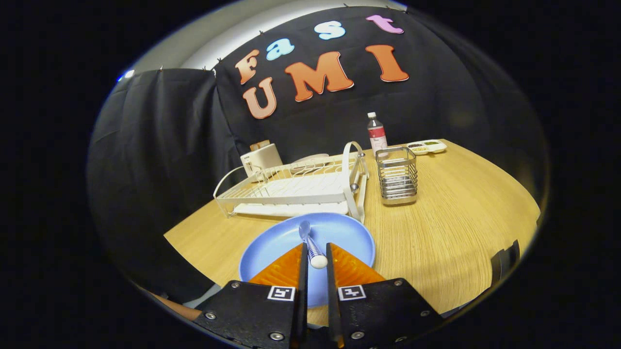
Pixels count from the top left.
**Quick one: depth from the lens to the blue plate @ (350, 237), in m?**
0.219 metres

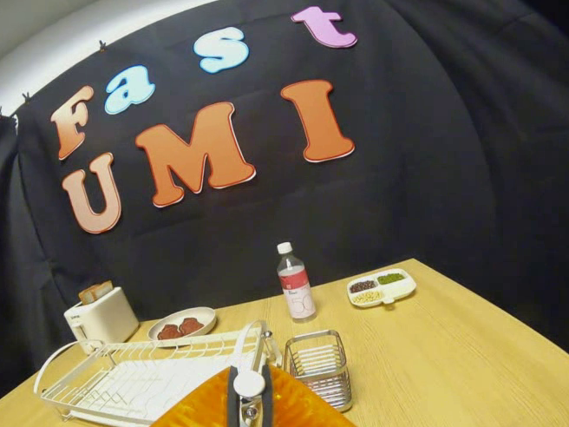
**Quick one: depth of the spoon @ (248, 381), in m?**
0.102 metres

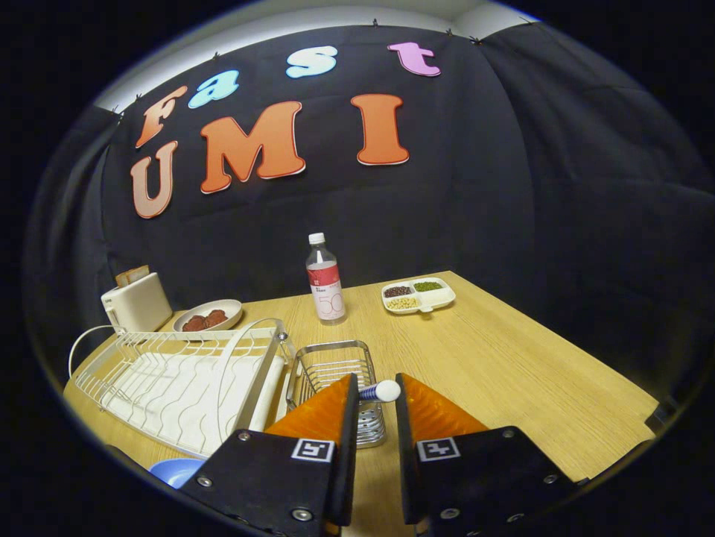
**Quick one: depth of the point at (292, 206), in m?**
0.658 metres

